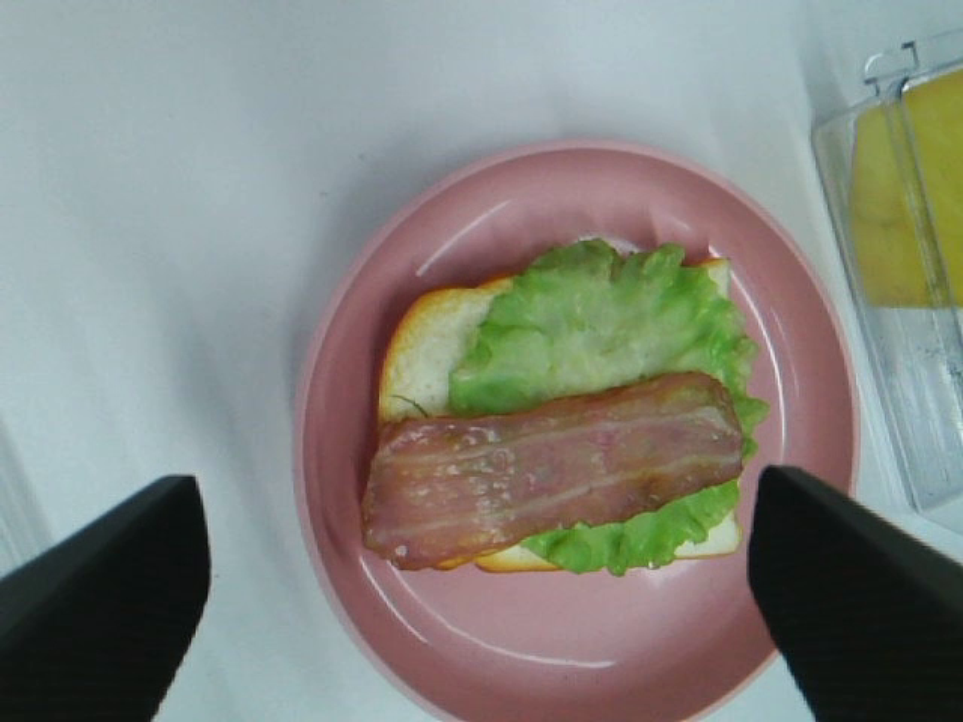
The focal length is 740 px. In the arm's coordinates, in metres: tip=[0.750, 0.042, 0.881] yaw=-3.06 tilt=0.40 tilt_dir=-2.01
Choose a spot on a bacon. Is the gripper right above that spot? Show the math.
Bacon: pixel (459, 489)
Going straight down, the gripper lands at: (390, 413)
Offset right in the image ≈ 0.022 m
Offset up in the image ≈ -0.024 m
Image right, in the arm's axes = (cos(yaw), sin(yaw)) = (cos(-3.06), sin(-3.06)) = (-0.997, -0.082)
Image up, in the arm's axes = (-sin(yaw), cos(yaw)) = (0.082, -0.997)
Move = offset right × image right + offset up × image up = 0.022 × (-0.997, -0.082) + (-0.024) × (0.082, -0.997) = (-0.024, 0.022) m
Goal = tip + move = (0.750, 0.042) + (-0.024, 0.022) = (0.726, 0.064) m
Length of the move = √((-0.024)² + 0.022²) = 0.033 m
Lined up (within 0.02 m)? 0.033 ≥ 0.02, so no
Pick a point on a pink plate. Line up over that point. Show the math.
Pink plate: pixel (560, 646)
Going straight down, the gripper lands at: (390, 413)
Offset right in the image ≈ 0.068 m
Offset up in the image ≈ -0.091 m
Image right, in the arm's axes = (cos(yaw), sin(yaw)) = (cos(-3.06), sin(-3.06)) = (-0.997, -0.082)
Image up, in the arm's axes = (-sin(yaw), cos(yaw)) = (0.082, -0.997)
Move = offset right × image right + offset up × image up = 0.068 × (-0.997, -0.082) + (-0.091) × (0.082, -0.997) = (-0.075, 0.085) m
Goal = tip + move = (0.750, 0.042) + (-0.075, 0.085) = (0.675, 0.127) m
Length of the move = √((-0.075)² + 0.085²) = 0.113 m
Lined up already (within 0.02 m)? 0.113 ≥ 0.02, so no
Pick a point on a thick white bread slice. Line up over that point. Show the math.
Thick white bread slice: pixel (432, 334)
Going straight down, the gripper lands at: (390, 413)
Offset right in the image ≈ 0.013 m
Offset up in the image ≈ 0.027 m
Image right, in the arm's axes = (cos(yaw), sin(yaw)) = (cos(-3.06), sin(-3.06)) = (-0.997, -0.082)
Image up, in the arm's axes = (-sin(yaw), cos(yaw)) = (0.082, -0.997)
Move = offset right × image right + offset up × image up = 0.013 × (-0.997, -0.082) + 0.027 × (0.082, -0.997) = (-0.011, -0.028) m
Goal = tip + move = (0.750, 0.042) + (-0.011, -0.028) = (0.739, 0.014) m
Length of the move = √((-0.011)² + (-0.028)²) = 0.030 m
Lined up already (within 0.02 m)? 0.030 ≥ 0.02, so no
